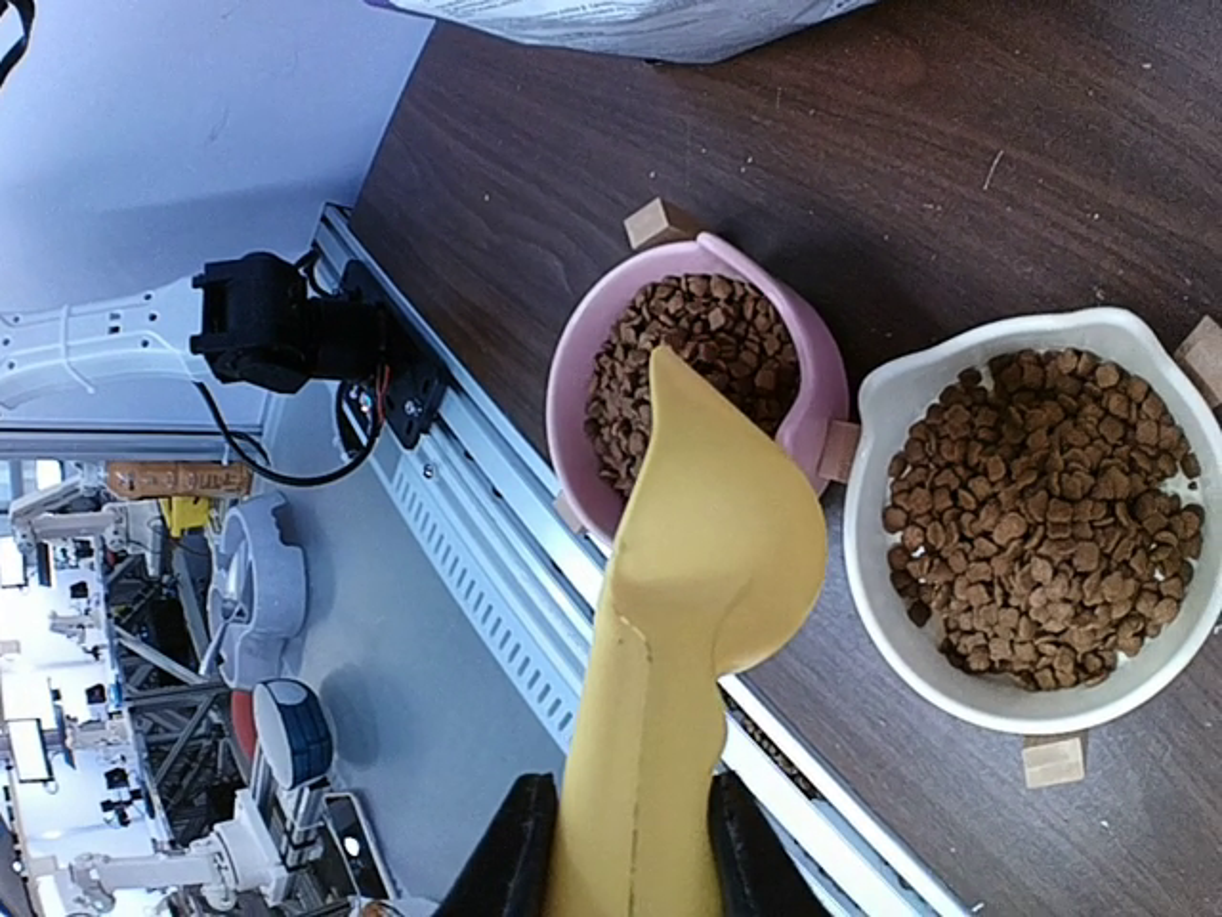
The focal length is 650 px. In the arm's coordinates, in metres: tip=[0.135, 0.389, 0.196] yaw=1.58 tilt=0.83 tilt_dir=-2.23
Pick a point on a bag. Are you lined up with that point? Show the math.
Bag: at (655, 29)
Spot straight below the gripper: (900, 635)
Error right in the image ≈ -0.038 m
Error up in the image ≈ 0.196 m
Image right, in the arm's axes = (cos(yaw), sin(yaw)) = (cos(1.58), sin(1.58)) = (-0.009, 1.000)
Image up, in the arm's axes = (-sin(yaw), cos(yaw)) = (-1.000, -0.009)
Move = error right * image right + error up * image up = -0.038 * (-0.009, 1.000) + 0.196 * (-1.000, -0.009) = (-0.196, -0.040) m
New position = tip + move = (0.135, 0.389) + (-0.196, -0.040) = (-0.061, 0.349) m
Distance to move = sqrt((-0.196)^2 + (-0.040)^2) = 0.200 m
Lined up (within 0.02 m)? 0.200 >= 0.02, so no
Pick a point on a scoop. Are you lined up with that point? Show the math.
Scoop: at (715, 574)
Spot straight below the gripper: (900, 635)
Error right in the image ≈ -0.001 m
Error up in the image ≈ 0.034 m
Image right, in the arm's axes = (cos(yaw), sin(yaw)) = (cos(1.58), sin(1.58)) = (-0.009, 1.000)
Image up, in the arm's axes = (-sin(yaw), cos(yaw)) = (-1.000, -0.009)
Move = error right * image right + error up * image up = -0.001 * (-0.009, 1.000) + 0.034 * (-1.000, -0.009) = (-0.034, -0.001) m
New position = tip + move = (0.135, 0.389) + (-0.034, -0.001) = (0.101, 0.388) m
Distance to move = sqrt((-0.034)^2 + (-0.001)^2) = 0.034 m
Lined up (within 0.02 m)? 0.034 >= 0.02, so no
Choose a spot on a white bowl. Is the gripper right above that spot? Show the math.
White bowl: at (898, 392)
Spot straight below the gripper: (900, 635)
Error right in the image ≈ 0.006 m
Error up in the image ≈ 0.077 m
Image right, in the arm's axes = (cos(yaw), sin(yaw)) = (cos(1.58), sin(1.58)) = (-0.009, 1.000)
Image up, in the arm's axes = (-sin(yaw), cos(yaw)) = (-1.000, -0.009)
Move = error right * image right + error up * image up = 0.006 * (-0.009, 1.000) + 0.077 * (-1.000, -0.009) = (-0.077, 0.005) m
New position = tip + move = (0.135, 0.389) + (-0.077, 0.005) = (0.058, 0.394) m
Distance to move = sqrt((-0.077)^2 + 0.005^2) = 0.077 m
Lined up (within 0.02 m)? 0.077 >= 0.02, so no
